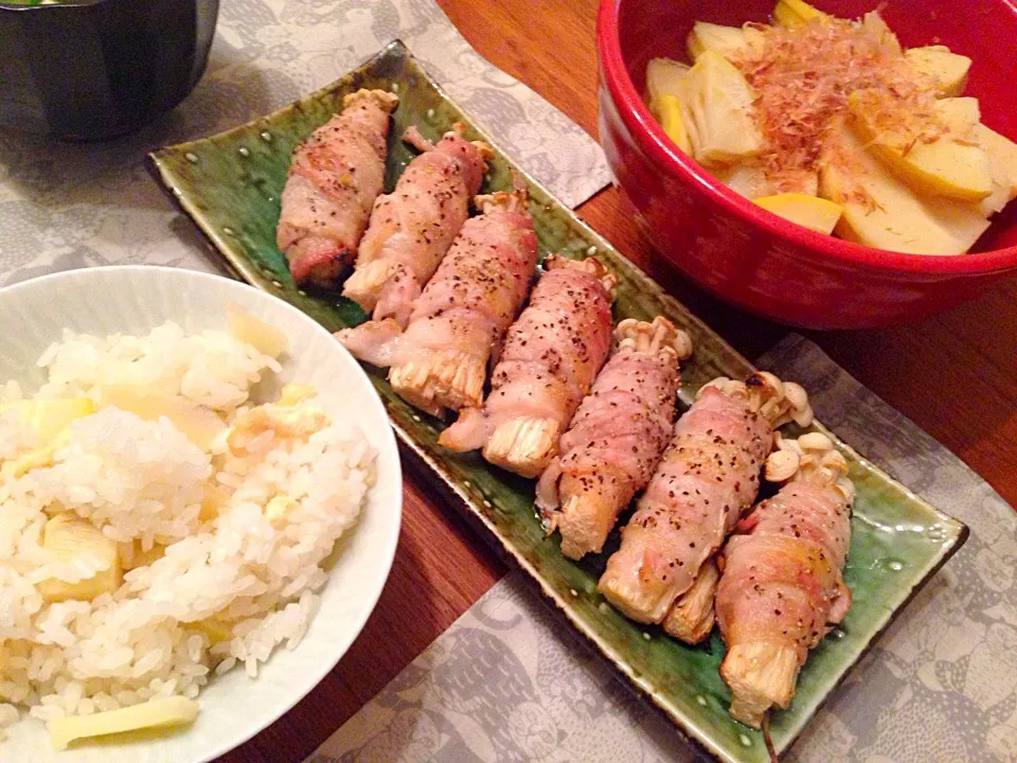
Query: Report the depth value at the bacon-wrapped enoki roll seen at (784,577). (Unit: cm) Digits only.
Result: 34
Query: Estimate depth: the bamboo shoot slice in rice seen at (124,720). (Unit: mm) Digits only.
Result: 271
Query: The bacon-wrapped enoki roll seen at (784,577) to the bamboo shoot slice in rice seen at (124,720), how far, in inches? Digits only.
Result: 7
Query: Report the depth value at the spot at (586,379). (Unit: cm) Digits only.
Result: 39
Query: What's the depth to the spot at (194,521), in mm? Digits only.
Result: 297
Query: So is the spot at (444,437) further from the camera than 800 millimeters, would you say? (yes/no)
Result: no
